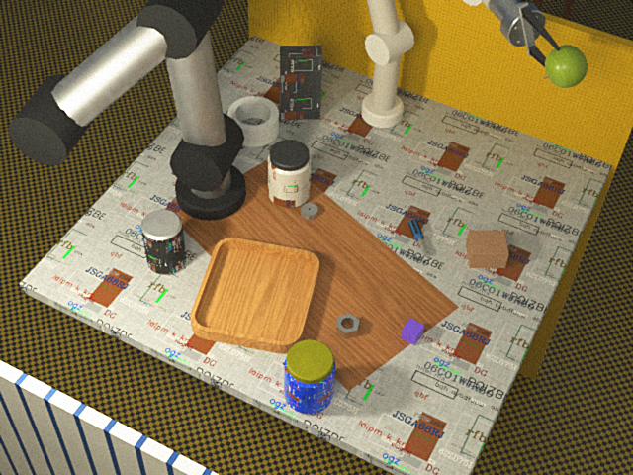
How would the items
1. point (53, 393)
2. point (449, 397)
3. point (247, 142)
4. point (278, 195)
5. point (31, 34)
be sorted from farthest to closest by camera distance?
point (31, 34), point (247, 142), point (278, 195), point (449, 397), point (53, 393)

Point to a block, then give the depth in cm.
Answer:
(412, 332), 167.0 cm

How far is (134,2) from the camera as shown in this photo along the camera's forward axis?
3724 mm

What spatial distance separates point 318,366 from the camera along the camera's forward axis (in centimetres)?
152.4

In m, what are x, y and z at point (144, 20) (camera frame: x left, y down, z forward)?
(0.280, -0.354, 1.538)

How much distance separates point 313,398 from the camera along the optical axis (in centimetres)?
154.5

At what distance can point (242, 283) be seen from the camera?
1.762 meters

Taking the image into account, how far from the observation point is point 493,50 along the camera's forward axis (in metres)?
1.947

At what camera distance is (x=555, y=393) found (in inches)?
103.09

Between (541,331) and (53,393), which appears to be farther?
(541,331)

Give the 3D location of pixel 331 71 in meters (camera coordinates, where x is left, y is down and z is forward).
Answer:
(-0.035, -0.382, 2.171)

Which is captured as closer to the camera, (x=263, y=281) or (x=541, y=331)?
(x=263, y=281)

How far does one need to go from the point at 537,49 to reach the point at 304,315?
2.095ft

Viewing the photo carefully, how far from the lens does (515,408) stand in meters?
2.584

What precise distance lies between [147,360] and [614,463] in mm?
1295

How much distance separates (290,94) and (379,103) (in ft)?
0.630

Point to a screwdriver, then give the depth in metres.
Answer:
(417,235), 1.833 metres

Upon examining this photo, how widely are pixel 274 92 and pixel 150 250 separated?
0.568m

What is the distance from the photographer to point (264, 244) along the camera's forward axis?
5.877 feet
